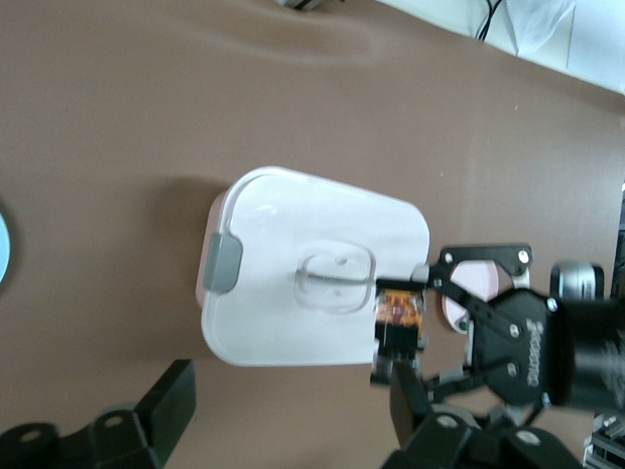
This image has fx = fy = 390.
**How far does the surface at column 142, row 177 lie from the point of view of this shot? Roughly is fine.**
0.52 m

**Need depth of the box at column 293, row 225 from the camera. Roughly is fine.**
0.47 m

**Find the distance between the surface at column 606, row 156 and the camera. Roughly is fine.**
1.14 m

**Where along the depth axis is the surface at column 69, row 87, counting from the camera? Roughly is fine.**
0.47 m

**Estimate how far from the lens the surface at column 462, row 228 is. Roughly is fine.**
0.85 m

**what is distance of the surface at column 174, row 156 to the camera
Roughly is fine.**
0.54 m

**Work out how far the box at column 293, row 225 is from the surface at column 606, row 156. Roughly is fine.**
1.14 m

